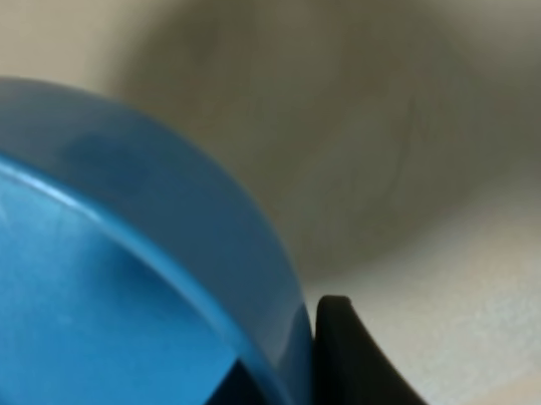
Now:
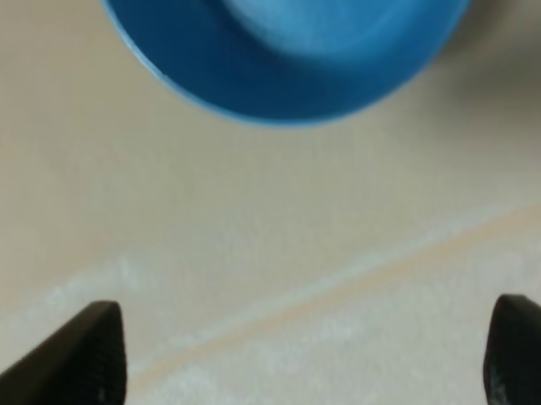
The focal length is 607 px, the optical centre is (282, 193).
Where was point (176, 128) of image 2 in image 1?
hidden
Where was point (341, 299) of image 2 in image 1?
out of view
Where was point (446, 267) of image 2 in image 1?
out of view
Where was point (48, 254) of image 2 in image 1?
out of view
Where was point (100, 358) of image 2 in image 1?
on the gripper
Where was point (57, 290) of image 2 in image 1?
out of view
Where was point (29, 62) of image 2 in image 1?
out of view
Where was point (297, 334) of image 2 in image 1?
out of view
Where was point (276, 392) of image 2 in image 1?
out of view
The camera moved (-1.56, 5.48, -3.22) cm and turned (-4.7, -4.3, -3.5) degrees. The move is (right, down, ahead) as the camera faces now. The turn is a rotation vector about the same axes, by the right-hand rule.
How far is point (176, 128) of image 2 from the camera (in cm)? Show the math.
Same point in image 1: hidden, so can't triangulate
Depth by eye ≈ 24.5 cm
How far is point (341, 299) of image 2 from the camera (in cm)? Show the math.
Same point in image 1: out of view, so can't triangulate
Depth by eye ≈ 25.2 cm
